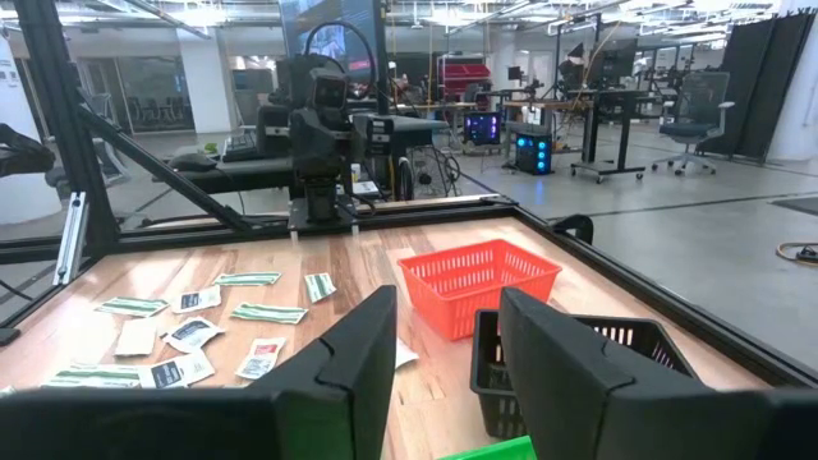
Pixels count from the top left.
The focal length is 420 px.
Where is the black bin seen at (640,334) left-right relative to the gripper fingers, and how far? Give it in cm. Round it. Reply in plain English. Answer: The lateral move that lines the hand up with the black bin seen at (640,334) is 19 cm right.
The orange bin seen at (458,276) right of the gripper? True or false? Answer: True
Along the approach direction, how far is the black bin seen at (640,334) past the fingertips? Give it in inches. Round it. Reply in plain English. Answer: The fingertips would come level with the black bin seen at (640,334) after a forward move of 8 in.
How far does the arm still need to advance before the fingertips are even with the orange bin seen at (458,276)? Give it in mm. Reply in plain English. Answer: Along the tool axis, the orange bin seen at (458,276) sits beyond the tool tip by 373 mm.
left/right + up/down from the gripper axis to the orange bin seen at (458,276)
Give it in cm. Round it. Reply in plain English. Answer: To line the gripper up with the orange bin seen at (458,276) in its own frame, it should move 4 cm right and 18 cm down.
